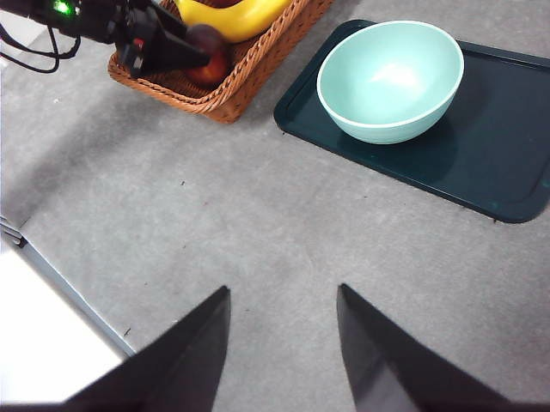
Q: Shift the hand to face the plum at (216, 67): how much over and up or down? Measure in millimetres. Use signs: + is right and up.
A: [-71, +59]
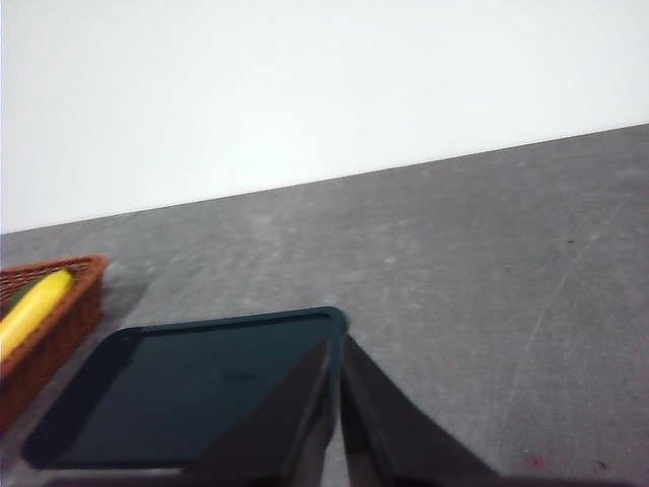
Q: Shift the hand to face the dark tray at (194, 390): how much over and up or down? Measure in millimetres. Use signs: + is right and up.
A: [-122, -195]
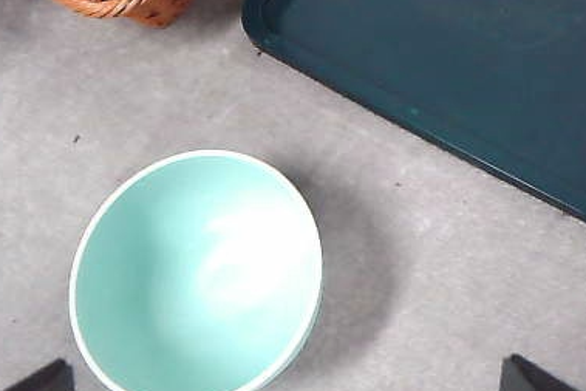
Q: Shift the hand to face the flat dark tray at (523, 16): how much over and up or down? Measure in millimetres. Use signs: + is right and up.
A: [+124, +35]
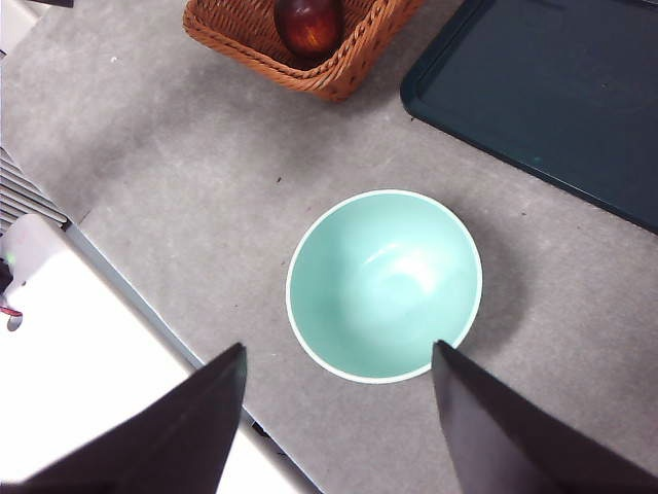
Q: Shift the hand to face the plum at (306, 23): how much over and up or down? Measure in millimetres. Positive means right and up.
A: [-25, +104]
